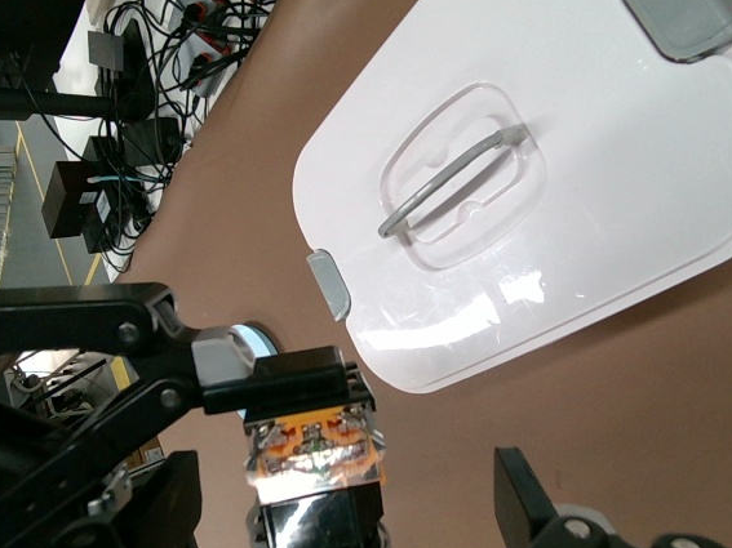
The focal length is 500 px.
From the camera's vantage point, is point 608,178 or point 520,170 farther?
point 520,170

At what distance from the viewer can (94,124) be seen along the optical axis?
1.128 metres

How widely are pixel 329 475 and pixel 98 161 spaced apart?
1.100 metres

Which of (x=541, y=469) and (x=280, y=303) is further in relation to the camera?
(x=280, y=303)

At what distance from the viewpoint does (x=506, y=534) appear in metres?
0.133

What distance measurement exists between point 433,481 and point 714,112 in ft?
1.674

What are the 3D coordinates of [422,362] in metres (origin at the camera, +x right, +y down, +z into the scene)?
(0.044, 0.068, 0.382)

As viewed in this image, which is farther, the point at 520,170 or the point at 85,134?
the point at 85,134

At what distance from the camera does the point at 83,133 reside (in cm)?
117.7

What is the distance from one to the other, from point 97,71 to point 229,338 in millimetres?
1151

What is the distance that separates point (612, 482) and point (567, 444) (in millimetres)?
49

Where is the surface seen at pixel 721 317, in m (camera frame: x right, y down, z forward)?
(0.268, 0.033, 0.367)

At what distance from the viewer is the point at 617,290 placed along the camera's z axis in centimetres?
27.2

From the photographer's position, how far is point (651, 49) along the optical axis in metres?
0.241

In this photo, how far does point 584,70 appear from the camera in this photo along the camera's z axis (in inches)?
10.46

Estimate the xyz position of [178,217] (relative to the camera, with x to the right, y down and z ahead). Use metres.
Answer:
(-0.363, -0.110, 0.978)

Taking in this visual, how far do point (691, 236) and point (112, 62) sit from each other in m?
1.062

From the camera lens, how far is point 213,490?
108.5 centimetres

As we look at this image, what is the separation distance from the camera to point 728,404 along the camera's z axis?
37.1 cm

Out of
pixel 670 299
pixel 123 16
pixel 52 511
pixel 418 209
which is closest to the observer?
pixel 52 511

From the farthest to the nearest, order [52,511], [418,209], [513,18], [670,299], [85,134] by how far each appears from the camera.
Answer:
[85,134]
[670,299]
[418,209]
[513,18]
[52,511]

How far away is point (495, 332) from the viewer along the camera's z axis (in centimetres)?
33.4

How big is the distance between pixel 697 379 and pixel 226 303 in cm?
72.8
